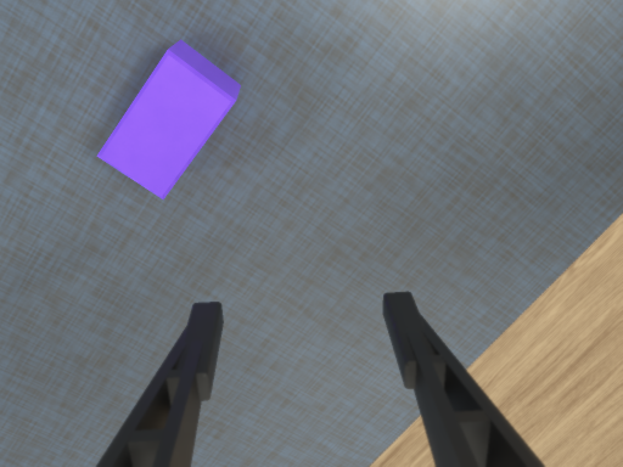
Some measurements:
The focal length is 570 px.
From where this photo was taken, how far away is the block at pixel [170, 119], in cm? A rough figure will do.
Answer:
22 centimetres
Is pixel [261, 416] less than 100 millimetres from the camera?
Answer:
no
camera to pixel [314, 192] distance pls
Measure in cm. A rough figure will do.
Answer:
27 centimetres
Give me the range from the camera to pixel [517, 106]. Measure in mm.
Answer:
257 millimetres
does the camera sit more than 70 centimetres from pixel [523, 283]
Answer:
no
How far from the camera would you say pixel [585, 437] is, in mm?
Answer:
1317 millimetres
